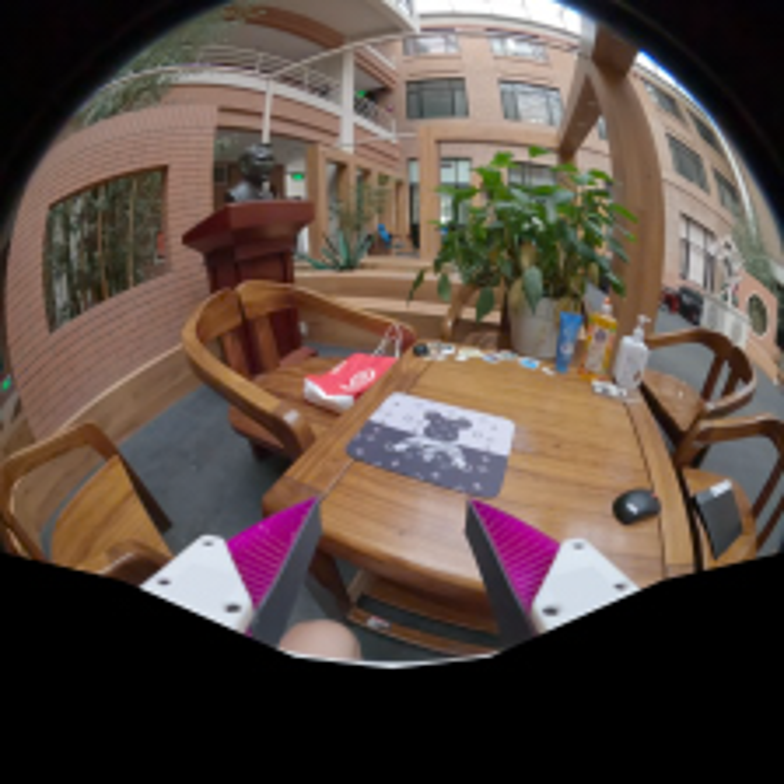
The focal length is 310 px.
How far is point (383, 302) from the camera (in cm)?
215.3
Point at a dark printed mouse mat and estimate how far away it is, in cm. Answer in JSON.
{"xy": [435, 442], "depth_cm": 50.4}
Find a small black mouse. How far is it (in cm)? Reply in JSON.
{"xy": [635, 505], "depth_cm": 31.5}
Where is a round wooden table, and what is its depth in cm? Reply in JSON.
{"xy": [526, 463], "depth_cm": 45.6}
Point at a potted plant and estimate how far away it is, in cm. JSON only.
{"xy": [526, 239], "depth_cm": 98.0}
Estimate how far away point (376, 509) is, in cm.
39.1
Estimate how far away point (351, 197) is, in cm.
531.3
